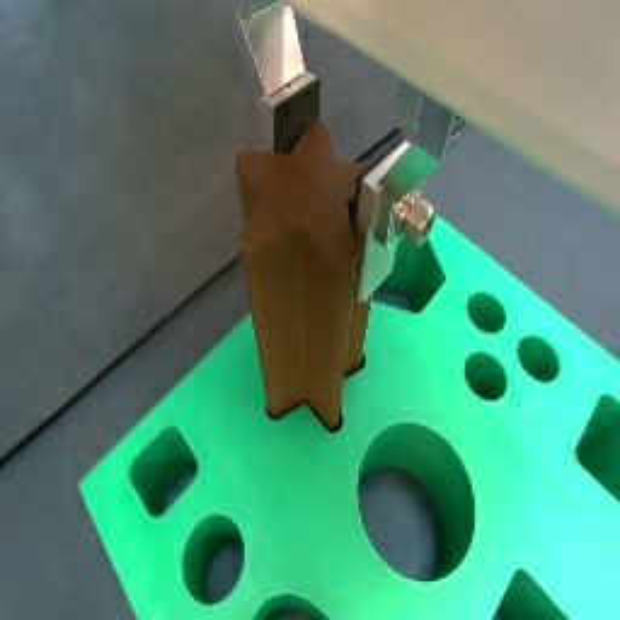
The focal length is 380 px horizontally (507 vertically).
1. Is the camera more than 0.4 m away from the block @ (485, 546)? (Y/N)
N
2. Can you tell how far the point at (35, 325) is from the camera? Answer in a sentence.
The depth of the point at (35, 325) is 0.235 m.
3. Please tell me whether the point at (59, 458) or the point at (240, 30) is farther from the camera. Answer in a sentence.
Measured from the camera, the farther of the point at (59, 458) and the point at (240, 30) is the point at (59, 458).
